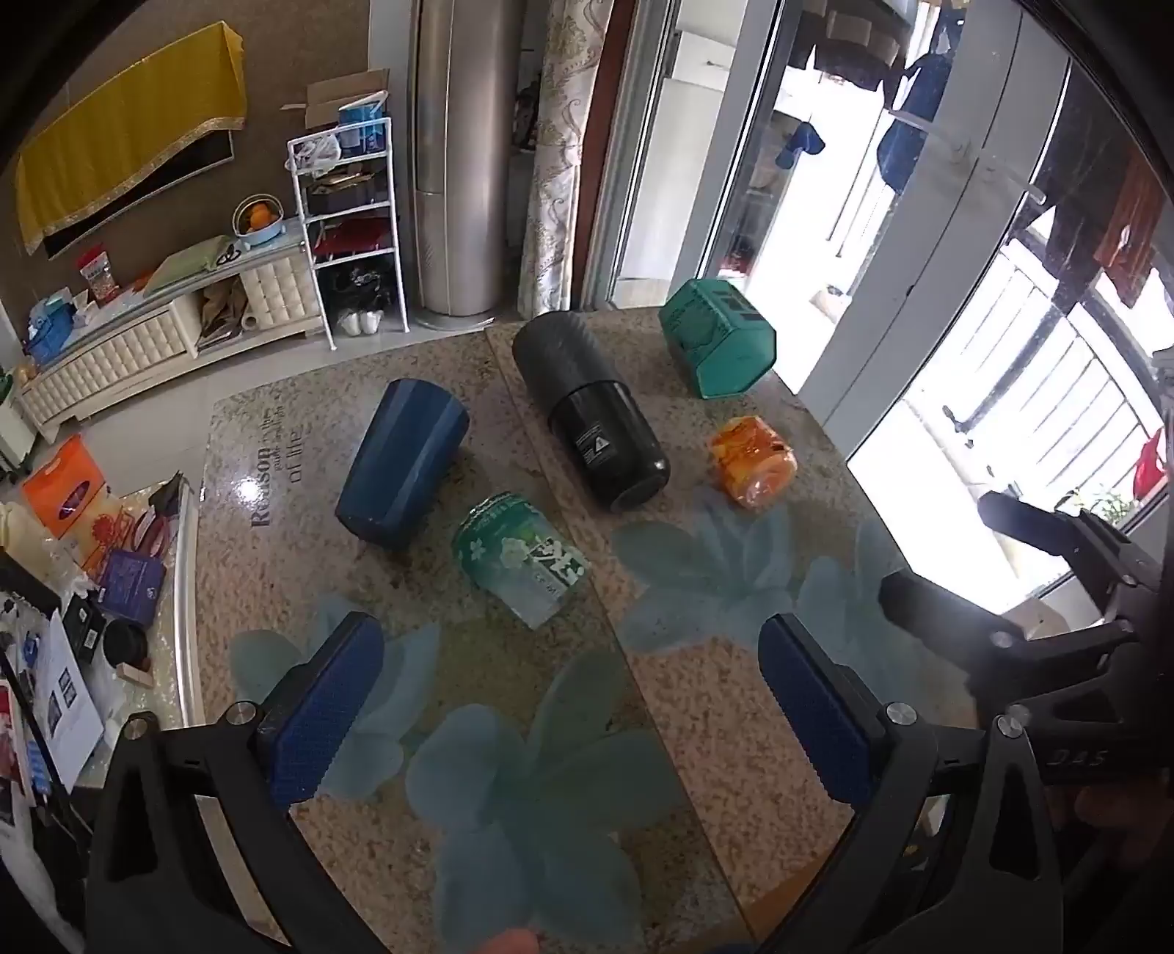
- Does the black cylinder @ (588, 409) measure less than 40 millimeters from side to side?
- no
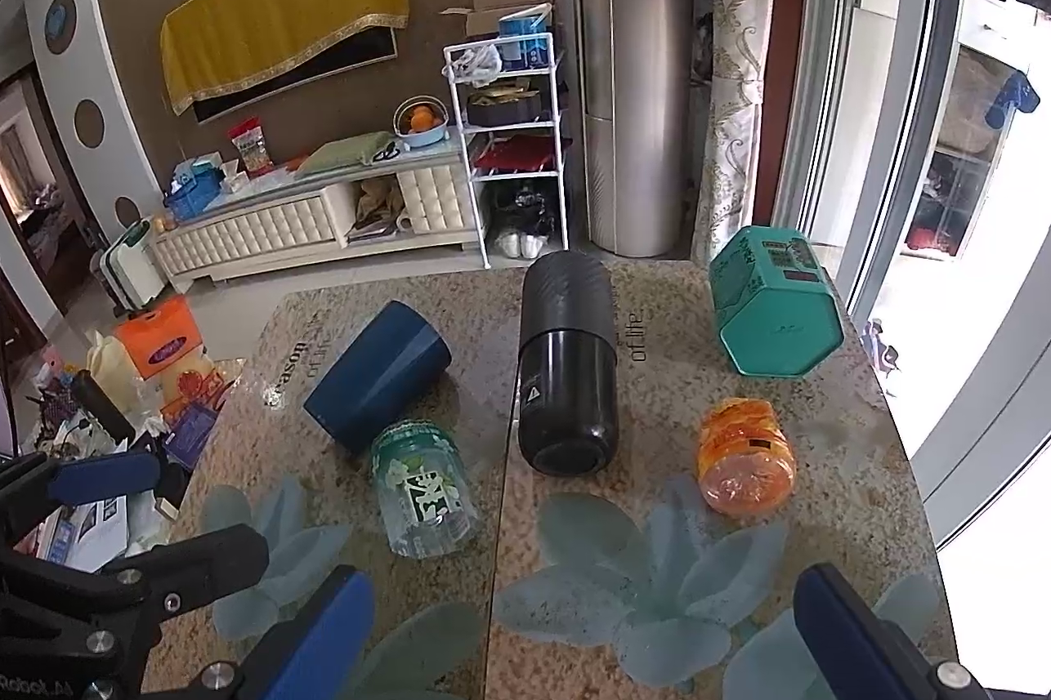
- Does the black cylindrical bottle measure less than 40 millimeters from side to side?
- no
